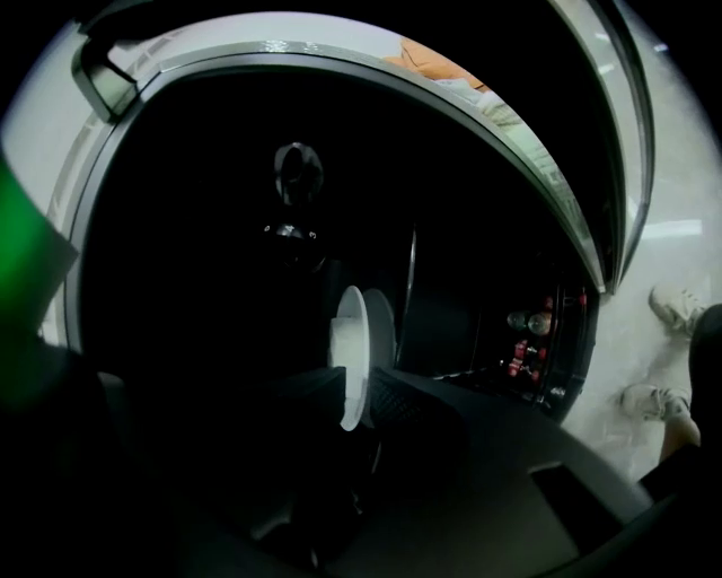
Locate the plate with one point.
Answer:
(352, 356)

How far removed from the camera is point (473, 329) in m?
0.432

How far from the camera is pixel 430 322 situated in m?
0.398

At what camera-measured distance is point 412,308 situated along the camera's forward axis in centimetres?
38.2

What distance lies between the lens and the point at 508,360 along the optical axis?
0.424 metres

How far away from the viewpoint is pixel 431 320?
39.8 cm

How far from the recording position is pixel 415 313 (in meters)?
0.386

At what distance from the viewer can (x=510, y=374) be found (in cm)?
39.8

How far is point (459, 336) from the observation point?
0.424 m
